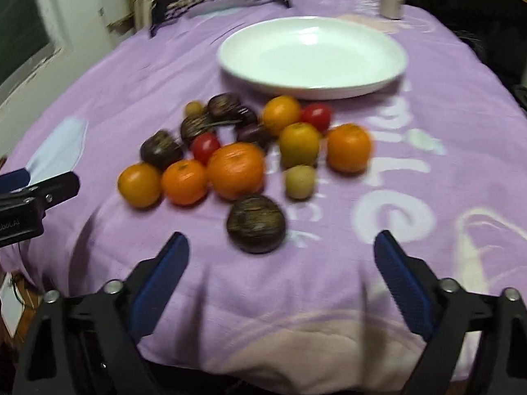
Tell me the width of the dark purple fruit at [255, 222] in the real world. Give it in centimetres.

~3.7 cm

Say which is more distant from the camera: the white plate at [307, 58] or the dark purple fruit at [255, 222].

The white plate

